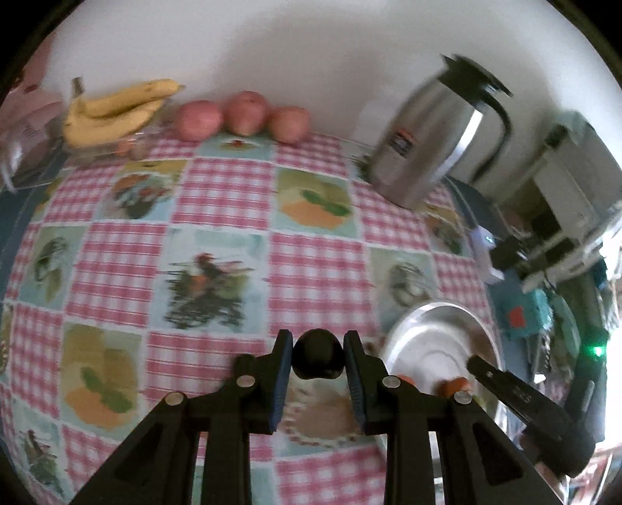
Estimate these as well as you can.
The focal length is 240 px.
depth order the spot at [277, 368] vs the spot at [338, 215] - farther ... spot at [338, 215]
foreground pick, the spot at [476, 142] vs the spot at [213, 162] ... spot at [213, 162]
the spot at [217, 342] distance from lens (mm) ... 208
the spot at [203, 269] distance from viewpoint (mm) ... 233
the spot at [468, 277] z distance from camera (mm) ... 357
